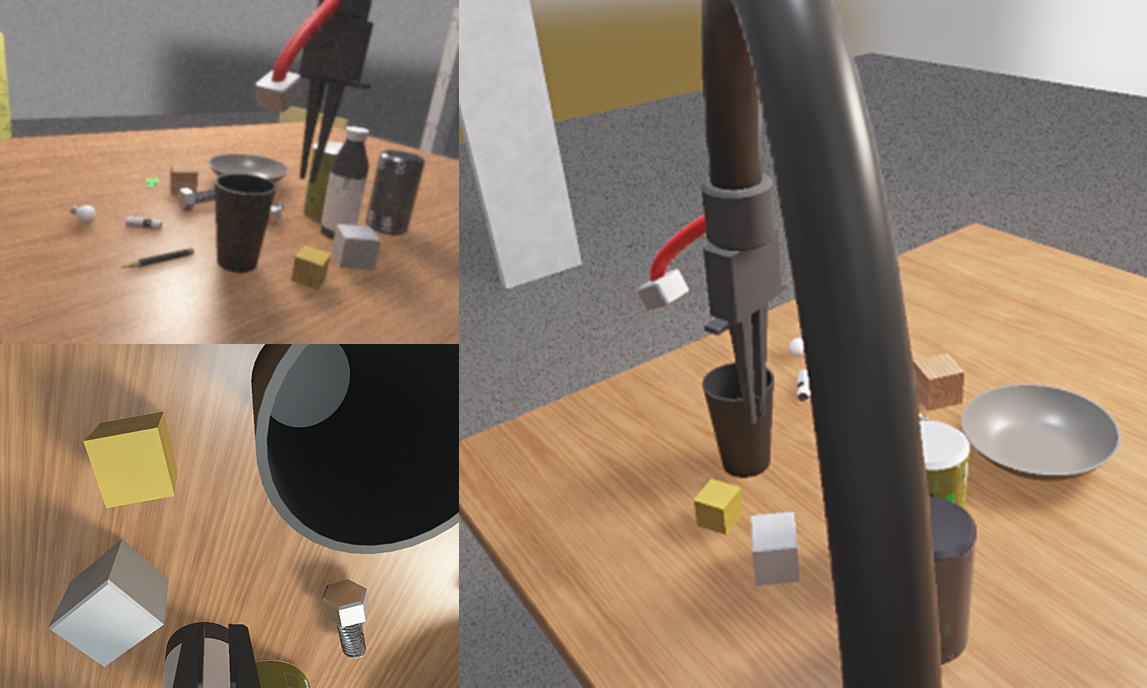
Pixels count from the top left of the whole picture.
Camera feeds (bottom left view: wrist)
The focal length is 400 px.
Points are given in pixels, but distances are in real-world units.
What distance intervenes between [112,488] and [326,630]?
0.178 m

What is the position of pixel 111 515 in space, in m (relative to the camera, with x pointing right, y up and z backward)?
(-0.068, 0.001, -0.227)

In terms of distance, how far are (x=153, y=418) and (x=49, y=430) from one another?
0.057 metres

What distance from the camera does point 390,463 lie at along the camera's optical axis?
6.01 inches

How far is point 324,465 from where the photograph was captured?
0.556 feet

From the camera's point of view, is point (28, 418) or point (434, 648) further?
point (434, 648)

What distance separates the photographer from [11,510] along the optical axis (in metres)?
0.222

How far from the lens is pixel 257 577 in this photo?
0.254m

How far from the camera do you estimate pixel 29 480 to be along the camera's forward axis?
0.215 m

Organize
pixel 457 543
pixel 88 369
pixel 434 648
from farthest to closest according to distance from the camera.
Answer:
pixel 434 648 > pixel 457 543 > pixel 88 369

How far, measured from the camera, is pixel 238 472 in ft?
0.725

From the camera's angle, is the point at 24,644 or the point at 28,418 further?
the point at 24,644

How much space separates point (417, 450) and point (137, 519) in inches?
5.90

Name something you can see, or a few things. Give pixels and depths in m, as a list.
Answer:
- bolt (347, 614): 0.239 m
- cup (385, 436): 0.163 m
- block (132, 459): 0.180 m

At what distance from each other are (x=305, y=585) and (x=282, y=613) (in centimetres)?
2.6

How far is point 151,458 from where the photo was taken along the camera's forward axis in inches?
7.08

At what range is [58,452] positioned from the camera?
20.9cm

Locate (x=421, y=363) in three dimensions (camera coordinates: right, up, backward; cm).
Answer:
(6.7, 5.3, -13.9)
